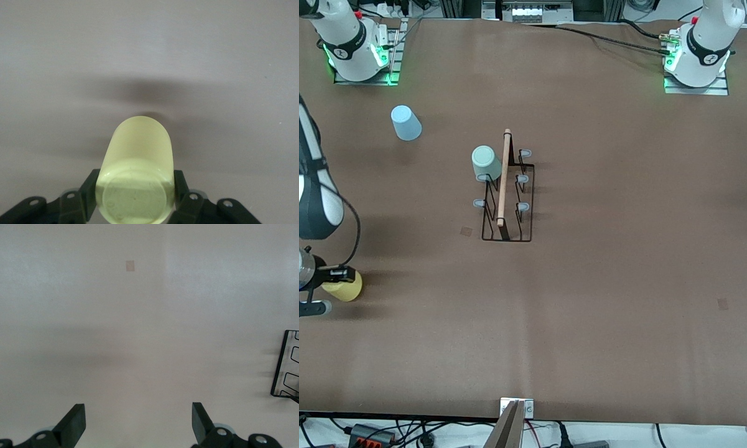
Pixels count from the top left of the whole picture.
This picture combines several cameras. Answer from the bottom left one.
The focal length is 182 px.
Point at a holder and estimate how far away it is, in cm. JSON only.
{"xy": [286, 366], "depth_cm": 58.7}
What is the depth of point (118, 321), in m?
0.551
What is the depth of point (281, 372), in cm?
59.0
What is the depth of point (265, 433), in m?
0.641
